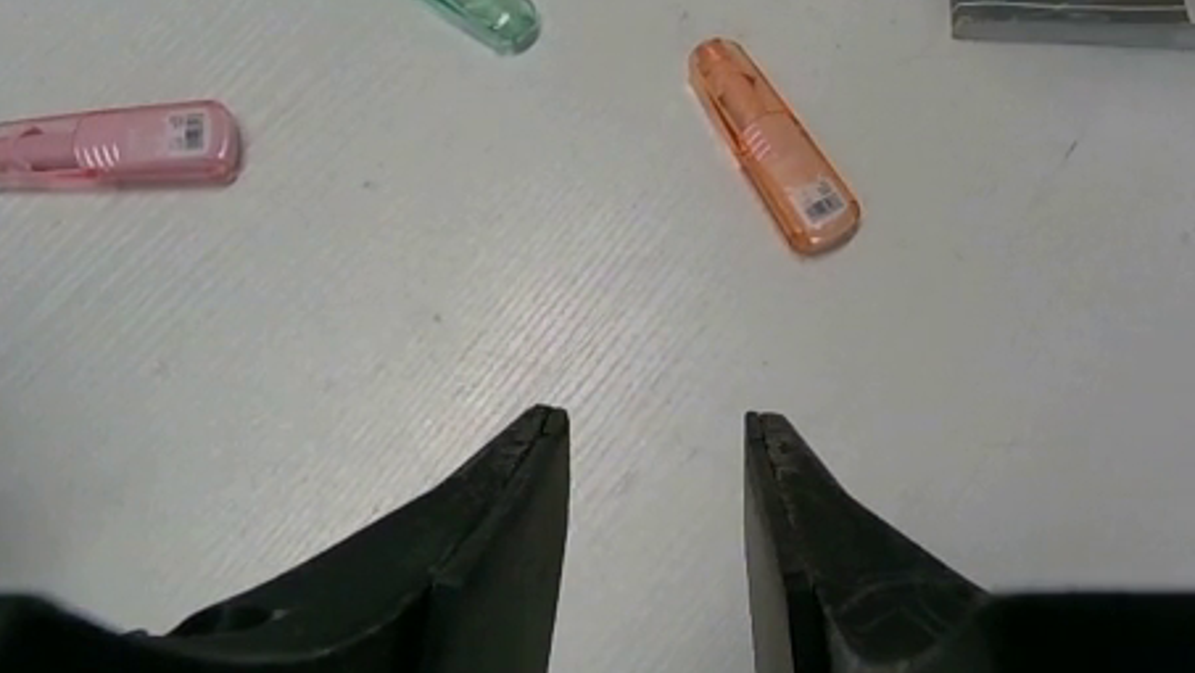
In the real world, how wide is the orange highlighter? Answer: 1.0 in.
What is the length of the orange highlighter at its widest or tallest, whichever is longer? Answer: 3.4 in.
